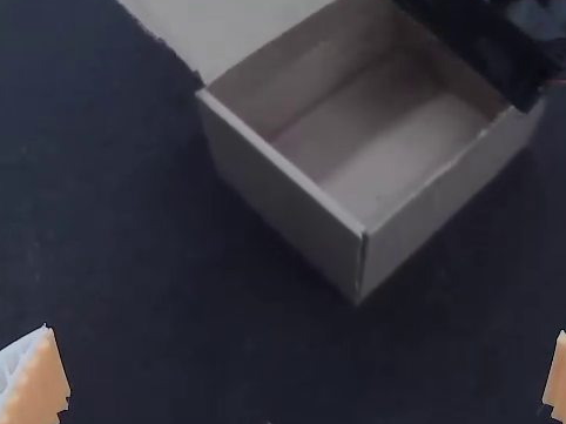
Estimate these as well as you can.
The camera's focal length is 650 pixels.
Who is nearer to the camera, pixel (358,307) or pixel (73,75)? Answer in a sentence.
It's pixel (358,307).
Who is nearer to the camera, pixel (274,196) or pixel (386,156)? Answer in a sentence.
It's pixel (274,196).
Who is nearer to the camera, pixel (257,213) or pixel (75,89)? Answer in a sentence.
It's pixel (257,213).
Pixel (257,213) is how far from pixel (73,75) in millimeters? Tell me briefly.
About 201 mm apart.
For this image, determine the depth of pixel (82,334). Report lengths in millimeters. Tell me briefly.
Roughly 376 mm.
